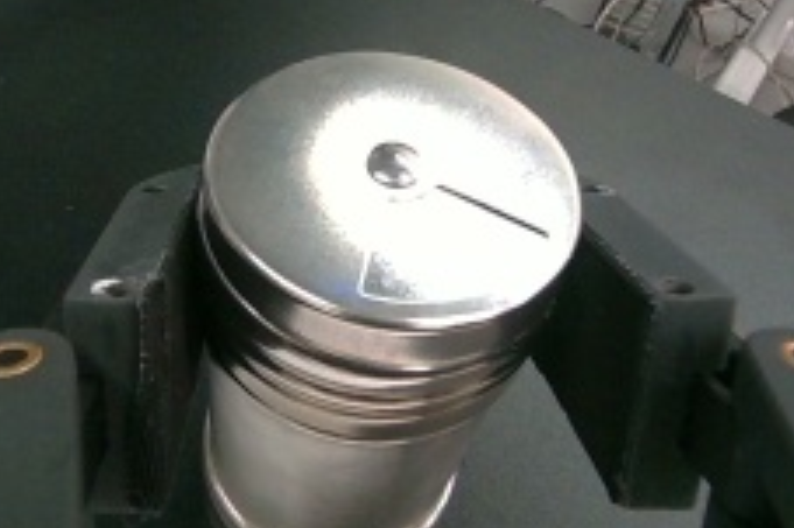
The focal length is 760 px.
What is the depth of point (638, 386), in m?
0.073
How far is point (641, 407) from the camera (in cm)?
7.4
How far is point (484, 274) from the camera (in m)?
0.061
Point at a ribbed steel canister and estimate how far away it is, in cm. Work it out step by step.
Pixel: (393, 211)
Endpoints: (218, 316), (536, 316)
Apparent size = 536 − 218 = 318 px
True size ≈ 2.8 cm
Depth = focal length × true size ÷ apparent size = 760 × 2.8 ÷ 318 = 6.7 cm
